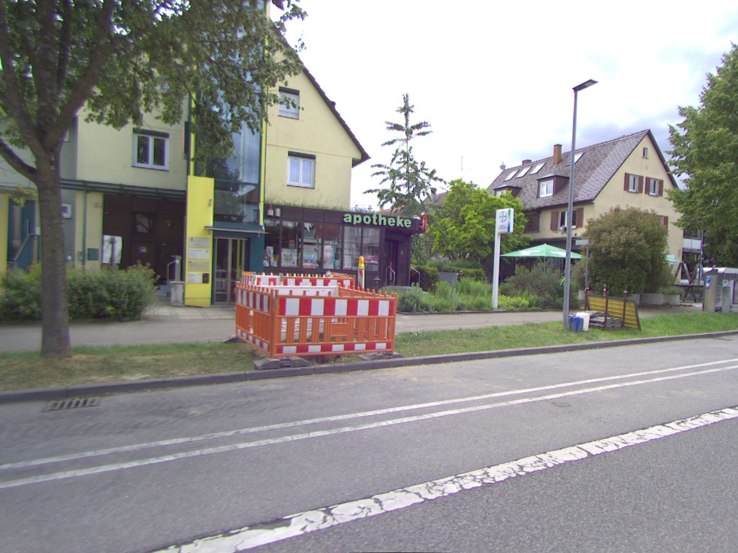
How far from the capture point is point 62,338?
653 centimetres

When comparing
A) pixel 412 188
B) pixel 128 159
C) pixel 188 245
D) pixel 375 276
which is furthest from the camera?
pixel 412 188

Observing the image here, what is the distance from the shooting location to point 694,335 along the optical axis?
11628 mm

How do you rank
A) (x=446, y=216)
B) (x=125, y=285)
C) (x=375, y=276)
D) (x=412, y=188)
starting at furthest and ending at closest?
(x=446, y=216), (x=412, y=188), (x=375, y=276), (x=125, y=285)

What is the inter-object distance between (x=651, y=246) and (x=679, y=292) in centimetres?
1039

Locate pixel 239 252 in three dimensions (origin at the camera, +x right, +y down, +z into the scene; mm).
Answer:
(-4154, -751, 15040)

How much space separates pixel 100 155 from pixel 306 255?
7868 millimetres

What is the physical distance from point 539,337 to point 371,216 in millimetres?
10350

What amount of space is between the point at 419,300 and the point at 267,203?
689 cm

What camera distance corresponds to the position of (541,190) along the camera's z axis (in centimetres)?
3561

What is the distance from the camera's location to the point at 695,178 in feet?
57.9

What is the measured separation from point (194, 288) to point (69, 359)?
8071 mm

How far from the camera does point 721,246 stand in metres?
43.3

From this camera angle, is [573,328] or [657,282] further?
[657,282]

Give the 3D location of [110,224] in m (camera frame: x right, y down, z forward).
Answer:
(-9.19, -1.79, 17.00)

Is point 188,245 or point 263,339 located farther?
point 188,245

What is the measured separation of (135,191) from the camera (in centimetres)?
1716

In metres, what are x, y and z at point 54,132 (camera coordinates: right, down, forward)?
(-4.22, -1.86, 6.47)

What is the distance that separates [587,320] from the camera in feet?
38.4

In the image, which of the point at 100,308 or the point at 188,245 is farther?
the point at 188,245

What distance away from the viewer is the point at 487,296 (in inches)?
612

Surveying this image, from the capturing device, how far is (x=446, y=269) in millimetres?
24855

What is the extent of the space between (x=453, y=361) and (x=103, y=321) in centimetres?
734
